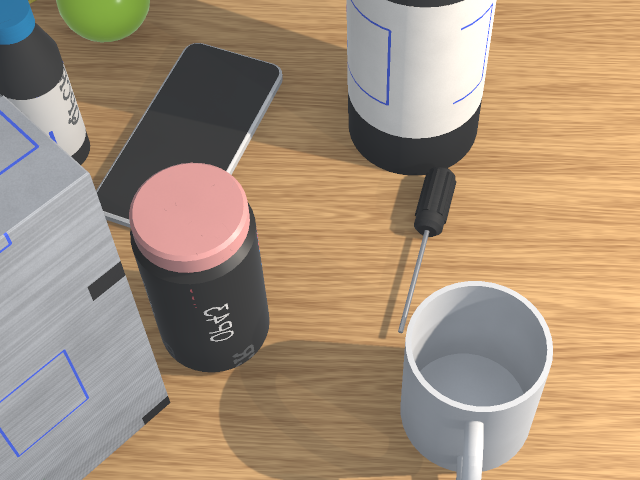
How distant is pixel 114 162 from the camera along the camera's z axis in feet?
2.39

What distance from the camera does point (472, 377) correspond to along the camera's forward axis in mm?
641

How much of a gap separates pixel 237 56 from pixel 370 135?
0.424 ft

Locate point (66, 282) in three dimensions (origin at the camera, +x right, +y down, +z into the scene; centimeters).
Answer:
(-11.2, 1.9, 48.6)

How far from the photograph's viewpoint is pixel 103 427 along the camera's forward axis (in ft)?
1.96

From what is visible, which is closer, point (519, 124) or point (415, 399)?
point (415, 399)

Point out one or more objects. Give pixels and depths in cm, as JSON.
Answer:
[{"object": "phone", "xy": [192, 121], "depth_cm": 74.5}]

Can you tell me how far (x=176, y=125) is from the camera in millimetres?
743

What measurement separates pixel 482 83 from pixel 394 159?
7.5cm

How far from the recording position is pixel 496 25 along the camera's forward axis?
795 millimetres

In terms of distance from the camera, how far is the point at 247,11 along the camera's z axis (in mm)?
810

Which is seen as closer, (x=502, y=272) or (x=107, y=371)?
(x=107, y=371)

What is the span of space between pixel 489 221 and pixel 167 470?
0.838ft

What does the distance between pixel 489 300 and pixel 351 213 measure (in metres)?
0.15

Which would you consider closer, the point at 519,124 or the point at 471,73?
the point at 471,73

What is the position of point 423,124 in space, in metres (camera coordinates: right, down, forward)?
(0.064, -0.072, 0.680)

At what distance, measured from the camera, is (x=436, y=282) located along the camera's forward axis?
2.233 ft

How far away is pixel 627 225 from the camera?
2.293ft
